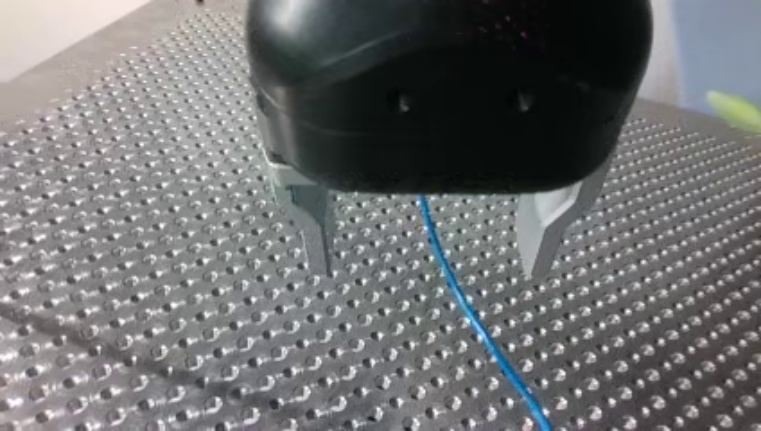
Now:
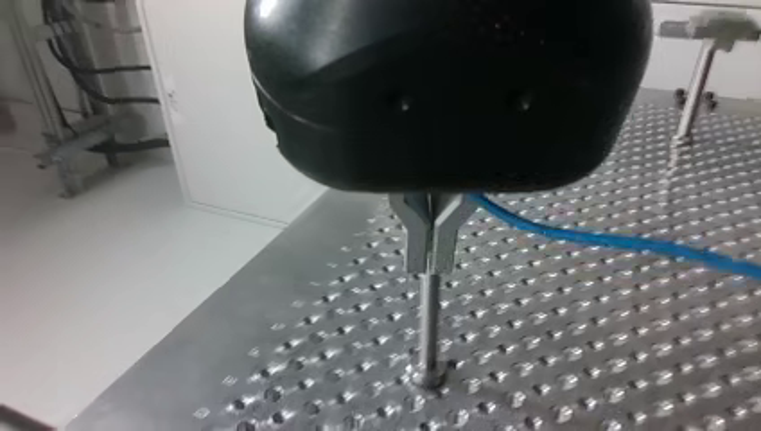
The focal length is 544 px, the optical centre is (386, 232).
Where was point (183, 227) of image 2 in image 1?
out of view
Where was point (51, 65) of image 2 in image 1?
out of view
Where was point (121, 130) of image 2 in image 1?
out of view
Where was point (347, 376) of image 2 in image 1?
out of view
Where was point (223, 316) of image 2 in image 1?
out of view
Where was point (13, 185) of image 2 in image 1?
out of view
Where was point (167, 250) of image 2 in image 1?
out of view
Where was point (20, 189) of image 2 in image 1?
out of view
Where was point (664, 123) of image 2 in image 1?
hidden
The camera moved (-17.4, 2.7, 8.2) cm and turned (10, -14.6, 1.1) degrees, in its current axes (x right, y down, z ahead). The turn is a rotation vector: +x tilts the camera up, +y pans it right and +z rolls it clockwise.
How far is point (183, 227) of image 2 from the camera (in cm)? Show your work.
Match in image 1: out of view, so can't triangulate
Depth by eye ≈ 166.1 cm
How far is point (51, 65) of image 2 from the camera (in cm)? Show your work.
Match in image 1: out of view, so can't triangulate
Depth by eye ≈ 175.7 cm
